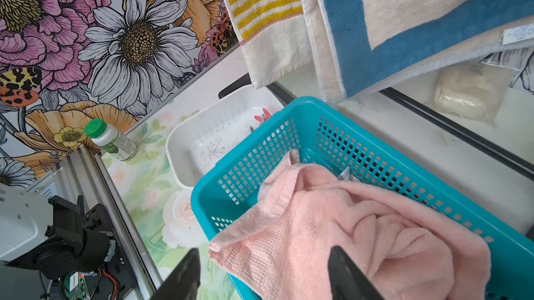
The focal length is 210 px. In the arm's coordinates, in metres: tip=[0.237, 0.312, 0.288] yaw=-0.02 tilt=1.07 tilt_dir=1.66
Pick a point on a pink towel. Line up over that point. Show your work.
Pink towel: pixel (422, 259)
Going straight down, the gripper lands at: (297, 278)
Error right in the picture ≈ 0.144 m
Error up in the picture ≈ 0.017 m
Picture right, in the arm's axes = (cos(yaw), sin(yaw)) = (cos(-0.02), sin(-0.02)) = (1.000, -0.020)
Picture up, in the arm's axes = (-sin(yaw), cos(yaw)) = (0.020, 1.000)
Move = error right × picture right + error up × picture up = 0.144 × (1.000, -0.020) + 0.017 × (0.020, 1.000) = (0.144, 0.014) m
Goal = tip + move = (0.237, 0.312) + (0.144, 0.014) = (0.381, 0.326) m
Distance to move = √(0.144² + 0.014²) = 0.145 m
Lined up already (within 0.02 m)? 0.145 ≥ 0.02, so no
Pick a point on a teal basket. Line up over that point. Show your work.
Teal basket: pixel (305, 118)
Going straight down, the gripper lands at: (297, 278)
Error right in the picture ≈ 0.032 m
Error up in the picture ≈ 0.227 m
Picture right, in the arm's axes = (cos(yaw), sin(yaw)) = (cos(-0.02), sin(-0.02)) = (1.000, -0.020)
Picture up, in the arm's axes = (-sin(yaw), cos(yaw)) = (0.020, 1.000)
Move = error right × picture right + error up × picture up = 0.032 × (1.000, -0.020) + 0.227 × (0.020, 1.000) = (0.037, 0.226) m
Goal = tip + move = (0.237, 0.312) + (0.037, 0.226) = (0.274, 0.538) m
Distance to move = √(0.037² + 0.226²) = 0.229 m
Lined up already (within 0.02 m)? 0.229 ≥ 0.02, so no
